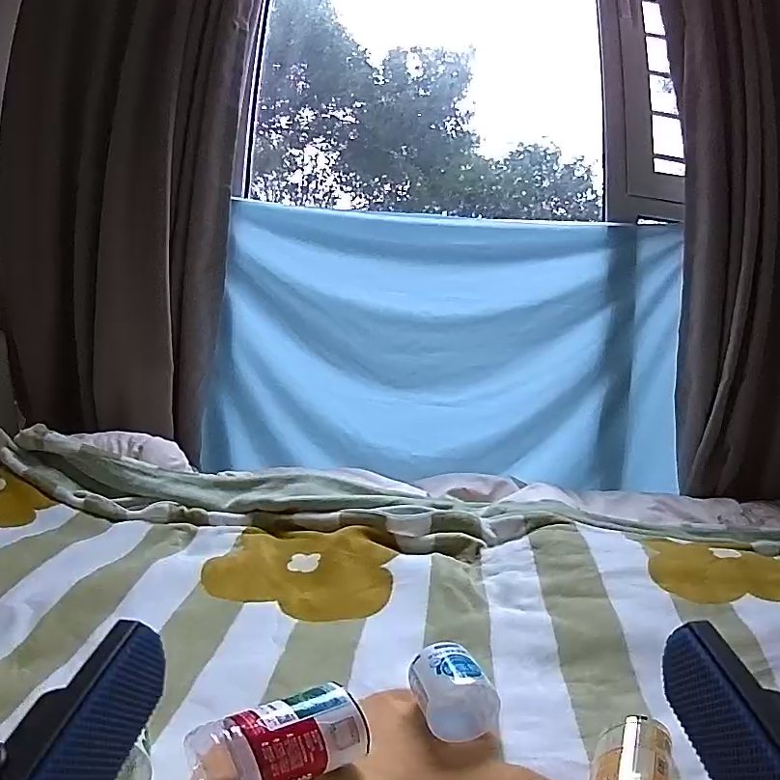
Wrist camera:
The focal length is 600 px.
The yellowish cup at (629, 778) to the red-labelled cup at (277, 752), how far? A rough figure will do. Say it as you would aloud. twenty-four centimetres
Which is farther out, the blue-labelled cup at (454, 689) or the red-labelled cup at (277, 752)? the blue-labelled cup
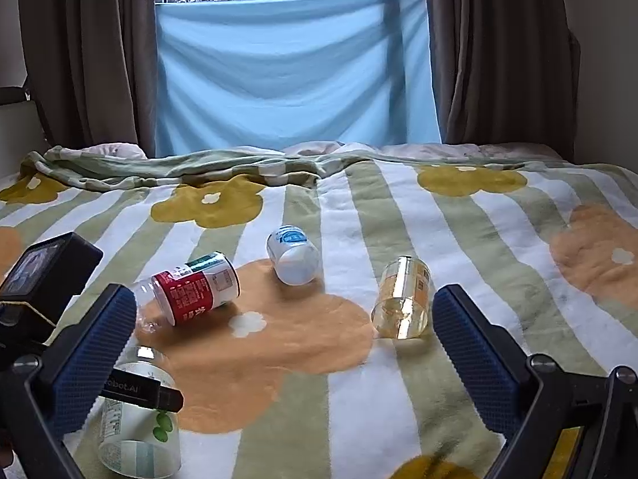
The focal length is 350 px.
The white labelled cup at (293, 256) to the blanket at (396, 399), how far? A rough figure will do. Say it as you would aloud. twenty-three centimetres
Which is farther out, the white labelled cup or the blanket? the white labelled cup
